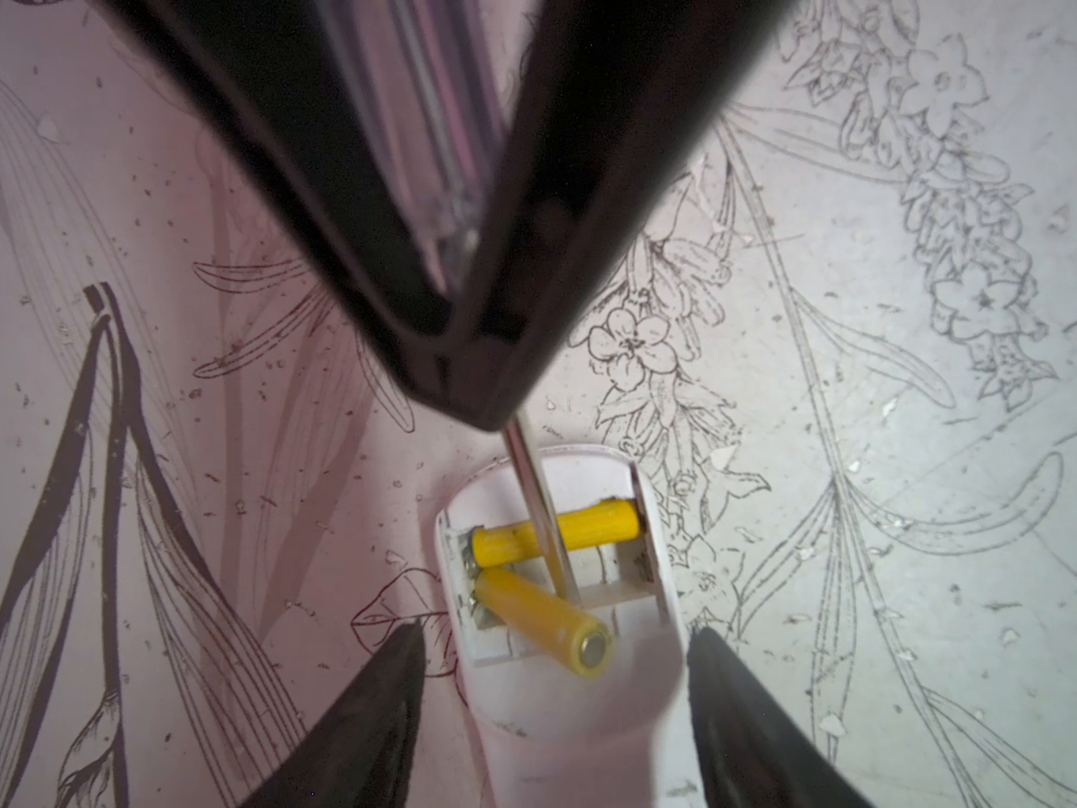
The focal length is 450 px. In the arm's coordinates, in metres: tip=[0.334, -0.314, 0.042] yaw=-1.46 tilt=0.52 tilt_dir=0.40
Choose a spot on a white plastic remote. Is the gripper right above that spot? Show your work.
White plastic remote: at (563, 734)
Where the gripper would land: (568, 596)
Error right in the image ≈ 0.002 m
Error up in the image ≈ -0.020 m
Image right, in the arm's axes = (cos(yaw), sin(yaw)) = (cos(-1.46), sin(-1.46)) = (0.111, -0.994)
Image up, in the arm's axes = (-sin(yaw), cos(yaw)) = (0.994, 0.111)
Move = error right × image right + error up × image up = 0.002 × (0.111, -0.994) + (-0.020) × (0.994, 0.111) = (-0.020, -0.004) m
New position = tip + move = (0.334, -0.314) + (-0.020, -0.004) = (0.314, -0.318) m
Length of the move = √((-0.020)² + (-0.004)²) = 0.02040 m
Lined up (within 0.02 m)? 0.02040 ≥ 0.02, so no
